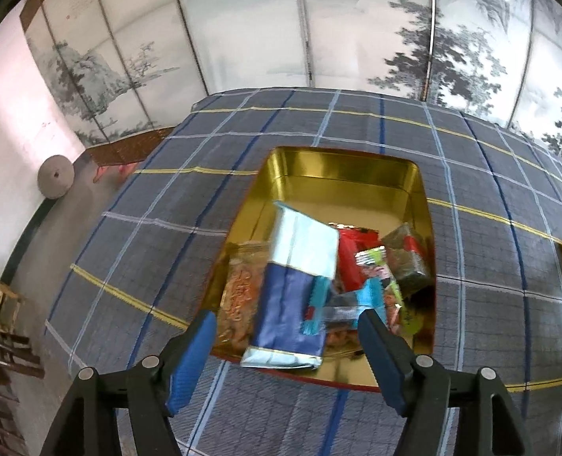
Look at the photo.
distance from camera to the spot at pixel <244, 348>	15.4 cm
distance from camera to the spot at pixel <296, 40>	77.9 cm
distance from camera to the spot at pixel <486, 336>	15.4 cm
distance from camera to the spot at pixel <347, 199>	28.2 cm
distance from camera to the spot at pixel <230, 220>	28.5 cm
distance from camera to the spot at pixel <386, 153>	33.2 cm
